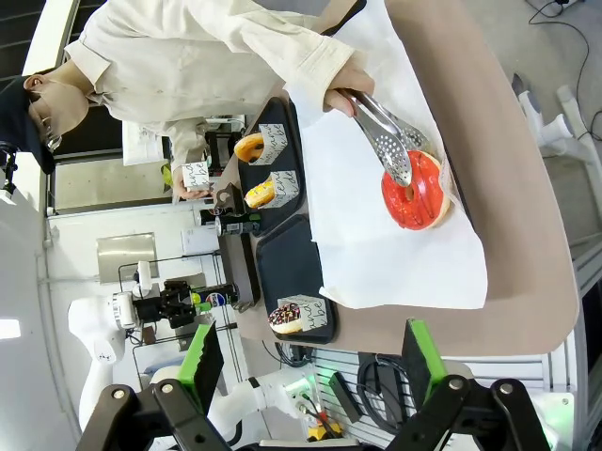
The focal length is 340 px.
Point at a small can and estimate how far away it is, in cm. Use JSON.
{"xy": [247, 223], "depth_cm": 87.4}
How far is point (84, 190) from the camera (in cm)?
389.8
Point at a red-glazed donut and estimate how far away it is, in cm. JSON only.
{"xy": [417, 206], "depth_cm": 37.2}
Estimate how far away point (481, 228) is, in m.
0.34
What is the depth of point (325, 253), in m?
0.56
